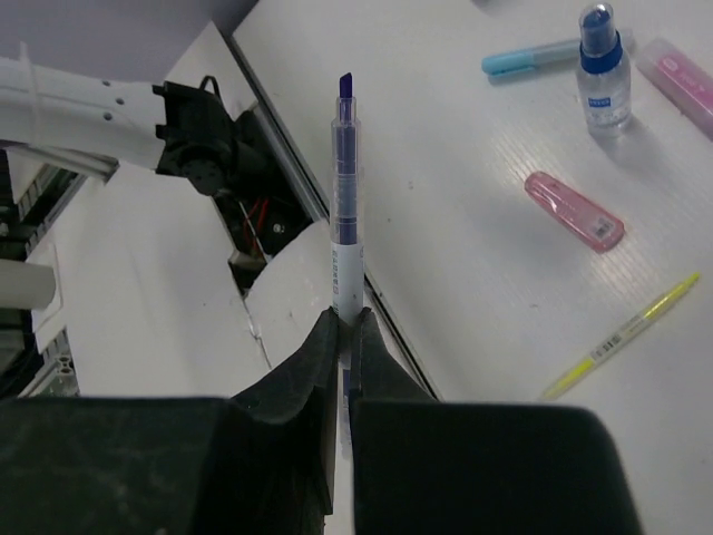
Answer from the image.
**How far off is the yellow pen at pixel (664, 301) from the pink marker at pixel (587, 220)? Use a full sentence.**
The vector from the pink marker at pixel (587, 220) to the yellow pen at pixel (664, 301) has a length of 0.078 meters.

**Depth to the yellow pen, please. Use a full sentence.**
The distance between the camera and the yellow pen comes out to 0.307 meters.

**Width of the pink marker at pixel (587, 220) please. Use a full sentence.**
The real-world width of the pink marker at pixel (587, 220) is close to 0.025 meters.

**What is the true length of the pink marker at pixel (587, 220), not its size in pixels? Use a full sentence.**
The real-world length of the pink marker at pixel (587, 220) comes to approximately 0.085 meters.

